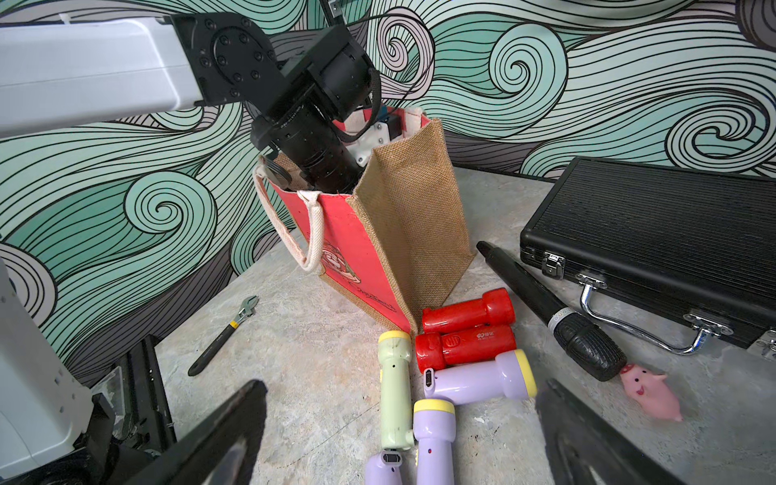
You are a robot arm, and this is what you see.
> Exercise: find the lateral displacement from the fingertips to the black ribbed case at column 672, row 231. Measure in centimeters.
Estimate: 32.9 cm right.
> Forward gap along the tool axis between gripper tips and the black ribbed case (centimeters)?
Approximately 23.5 cm.
